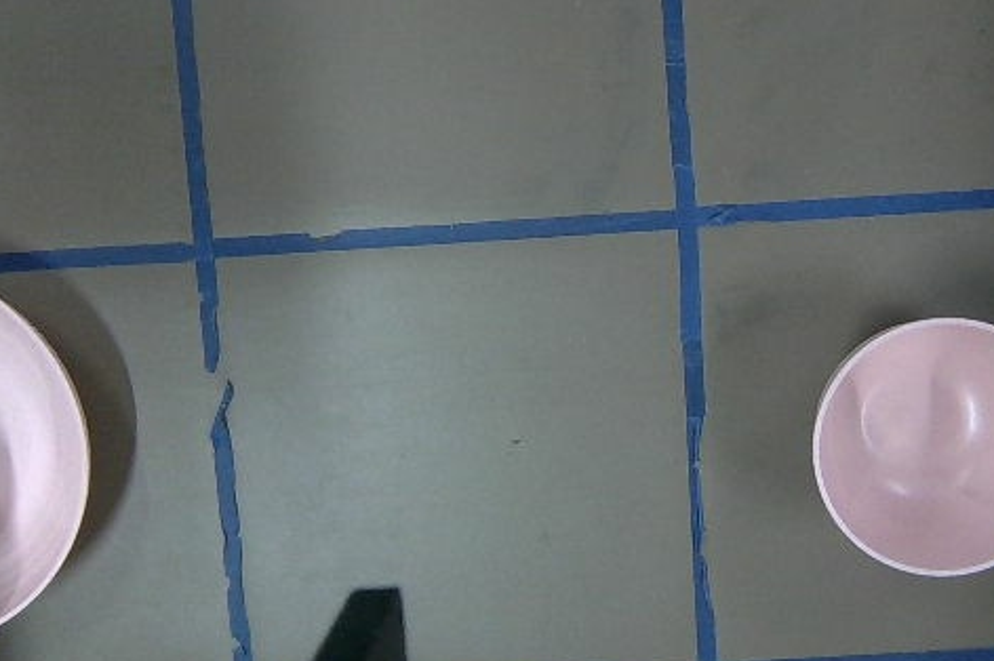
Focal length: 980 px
Query: Find: distance between gripper tips and the small pink bowl located at x=944, y=445. (in meters)
Result: 0.371 metres
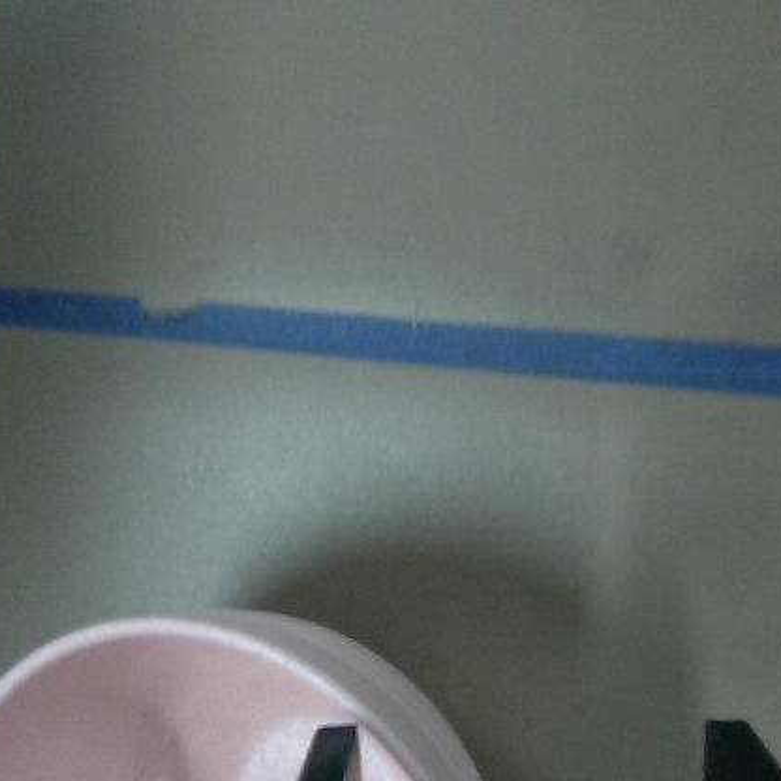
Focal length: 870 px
Query: Find: distance between gripper tips and the small pink bowl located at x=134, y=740. (in meters)
Result: 0.105 metres
